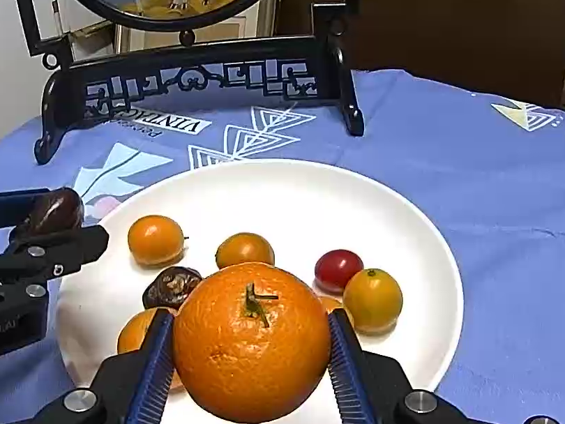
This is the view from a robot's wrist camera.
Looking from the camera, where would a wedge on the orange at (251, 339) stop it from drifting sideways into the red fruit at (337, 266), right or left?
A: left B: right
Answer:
B: right
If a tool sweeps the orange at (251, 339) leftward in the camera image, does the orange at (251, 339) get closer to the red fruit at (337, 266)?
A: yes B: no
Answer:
B: no
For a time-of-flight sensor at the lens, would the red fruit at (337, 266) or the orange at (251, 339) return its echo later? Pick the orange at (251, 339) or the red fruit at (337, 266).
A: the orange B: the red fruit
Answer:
B: the red fruit
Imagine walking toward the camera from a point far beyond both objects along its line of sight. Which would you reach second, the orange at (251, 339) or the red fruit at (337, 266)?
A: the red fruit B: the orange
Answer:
B: the orange
